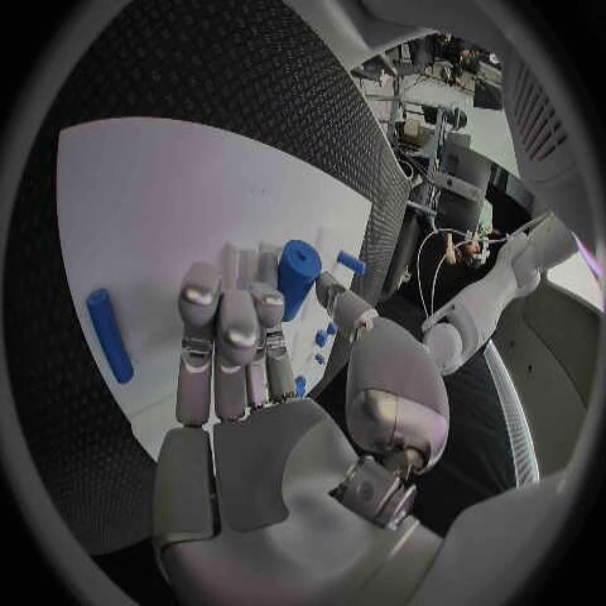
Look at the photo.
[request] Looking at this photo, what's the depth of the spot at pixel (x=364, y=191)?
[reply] Somewhere near 25.5 cm.
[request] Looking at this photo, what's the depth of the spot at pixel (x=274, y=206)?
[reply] Somewhere near 13.8 cm.
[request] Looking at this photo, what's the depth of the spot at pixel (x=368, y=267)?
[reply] Somewhere near 41.3 cm.
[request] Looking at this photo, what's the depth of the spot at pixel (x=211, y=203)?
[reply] Somewhere near 9.8 cm.
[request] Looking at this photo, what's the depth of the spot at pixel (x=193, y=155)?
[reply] Somewhere near 7.7 cm.
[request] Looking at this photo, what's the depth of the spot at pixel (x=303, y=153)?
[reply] Somewhere near 14.0 cm.
